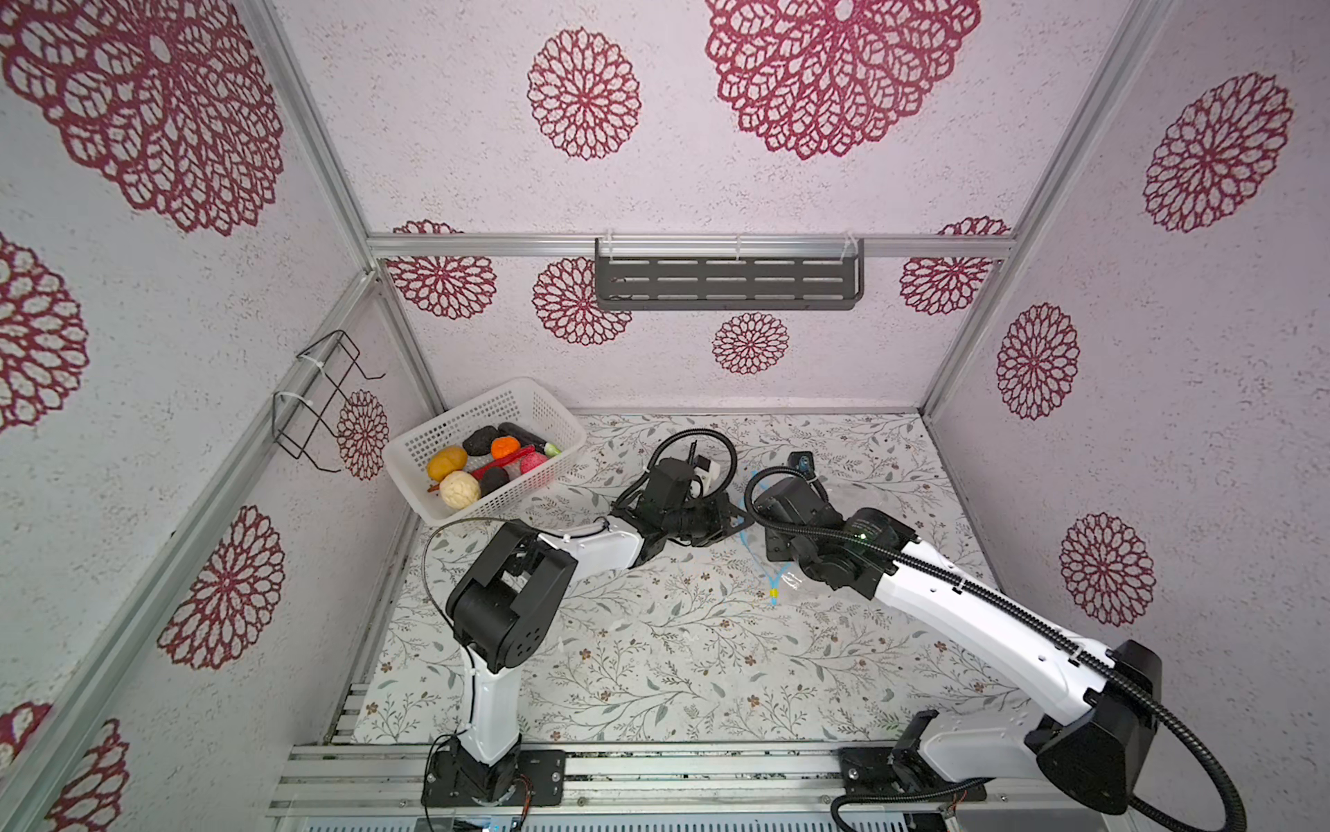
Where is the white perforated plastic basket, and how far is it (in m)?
(406, 453), 1.060 m
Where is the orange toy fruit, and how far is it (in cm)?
(506, 446), 110.5 cm
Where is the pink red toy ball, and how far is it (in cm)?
(531, 462), 105.4 cm
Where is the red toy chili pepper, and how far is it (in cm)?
(502, 460), 107.8 cm
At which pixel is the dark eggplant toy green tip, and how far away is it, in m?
(527, 438), 1.143 m
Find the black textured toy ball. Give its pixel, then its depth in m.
(478, 444), 1.106 m
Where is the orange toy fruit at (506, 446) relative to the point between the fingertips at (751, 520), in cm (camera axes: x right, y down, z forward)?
-49.1, -13.3, 21.2
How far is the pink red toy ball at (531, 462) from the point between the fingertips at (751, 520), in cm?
46.4
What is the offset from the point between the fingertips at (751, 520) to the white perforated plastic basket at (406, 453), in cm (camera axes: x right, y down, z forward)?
-68.1, -11.9, 16.7
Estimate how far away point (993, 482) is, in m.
1.102
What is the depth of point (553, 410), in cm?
111.7
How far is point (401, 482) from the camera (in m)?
0.978
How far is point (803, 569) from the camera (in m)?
0.593
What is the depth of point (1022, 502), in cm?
97.7
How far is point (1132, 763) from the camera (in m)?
0.408
